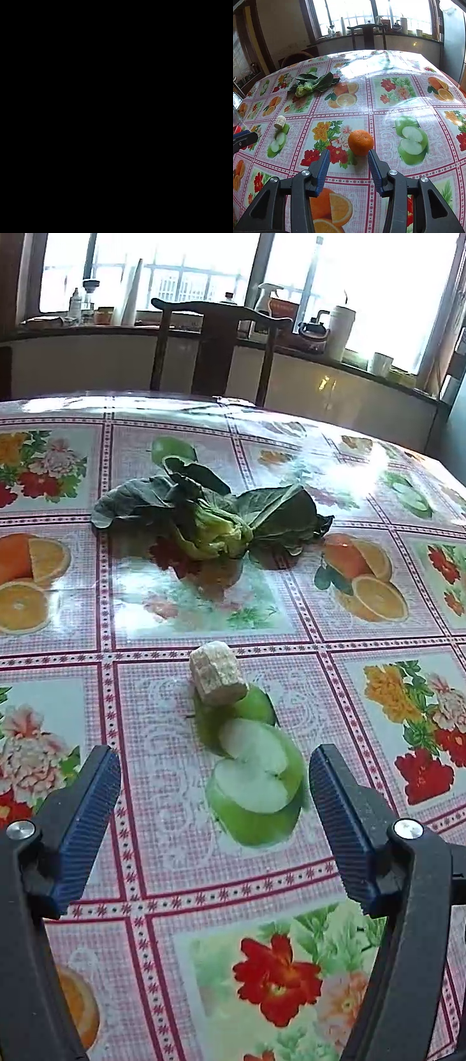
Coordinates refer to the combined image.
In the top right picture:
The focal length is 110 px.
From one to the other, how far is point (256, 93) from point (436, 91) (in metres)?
0.668

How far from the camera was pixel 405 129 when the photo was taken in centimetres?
15.8

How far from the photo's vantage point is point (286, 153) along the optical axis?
0.549ft

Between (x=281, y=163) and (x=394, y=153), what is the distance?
18.2 cm

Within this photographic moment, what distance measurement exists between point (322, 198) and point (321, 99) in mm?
210

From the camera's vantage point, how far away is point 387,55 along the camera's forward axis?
32.9cm

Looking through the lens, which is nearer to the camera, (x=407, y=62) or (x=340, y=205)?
(x=340, y=205)

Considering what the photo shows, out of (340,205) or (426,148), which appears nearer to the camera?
(340,205)

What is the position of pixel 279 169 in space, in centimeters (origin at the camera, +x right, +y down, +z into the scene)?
(-11.9, 8.8, 14.4)

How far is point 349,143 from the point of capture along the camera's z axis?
142 mm

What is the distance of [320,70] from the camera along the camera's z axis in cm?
34.7

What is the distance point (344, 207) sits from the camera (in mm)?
98

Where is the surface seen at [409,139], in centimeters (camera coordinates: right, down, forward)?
(8.9, 3.2, 14.3)

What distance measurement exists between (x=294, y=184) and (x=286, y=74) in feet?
1.467

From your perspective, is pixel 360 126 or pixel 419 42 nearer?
pixel 360 126

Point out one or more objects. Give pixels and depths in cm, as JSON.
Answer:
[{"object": "small orange mandarin", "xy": [361, 142], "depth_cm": 13.3}]

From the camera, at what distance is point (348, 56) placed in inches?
14.35

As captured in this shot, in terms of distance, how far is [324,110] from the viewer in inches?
8.99
